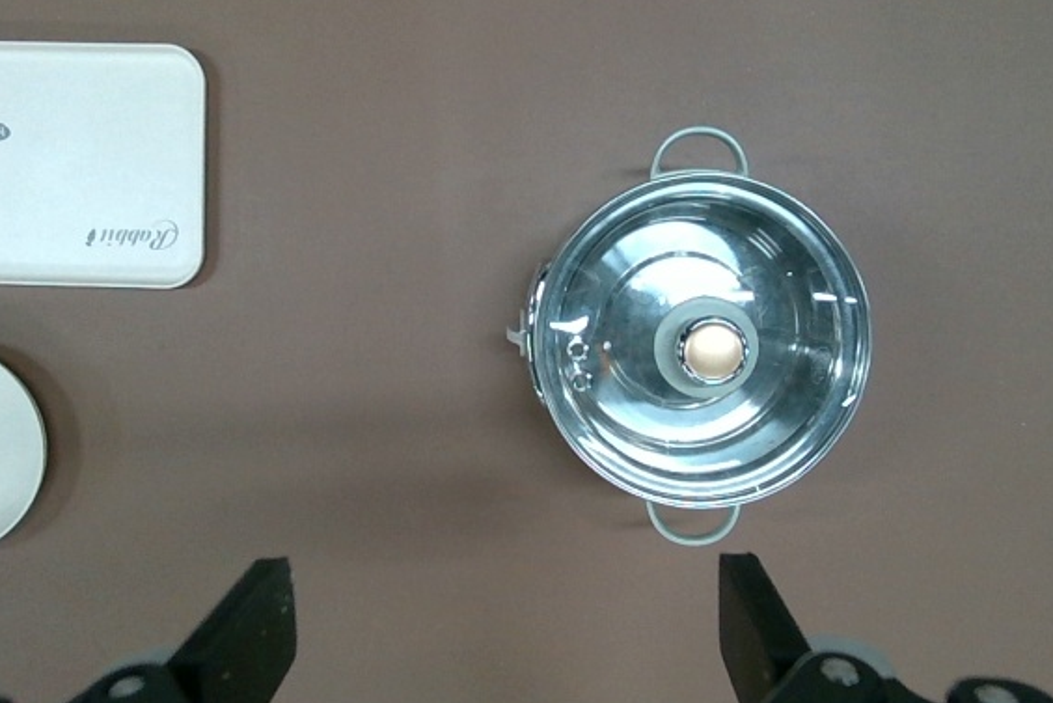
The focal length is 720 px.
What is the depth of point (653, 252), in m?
0.622
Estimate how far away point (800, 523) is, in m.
0.652
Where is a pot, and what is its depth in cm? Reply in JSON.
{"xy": [692, 334], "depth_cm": 46.9}
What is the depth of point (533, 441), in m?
0.659
